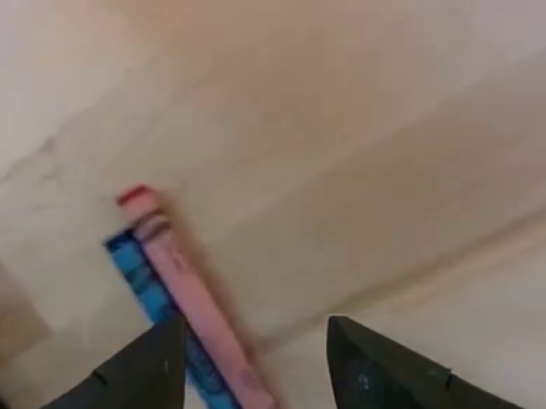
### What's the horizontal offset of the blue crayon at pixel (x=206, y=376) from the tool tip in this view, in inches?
left 0.5 inches

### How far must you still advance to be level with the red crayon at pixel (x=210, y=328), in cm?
1.0 centimetres

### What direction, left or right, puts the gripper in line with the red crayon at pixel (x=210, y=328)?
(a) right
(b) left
(b) left

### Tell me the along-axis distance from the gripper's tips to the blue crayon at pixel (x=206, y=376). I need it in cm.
0.7 centimetres

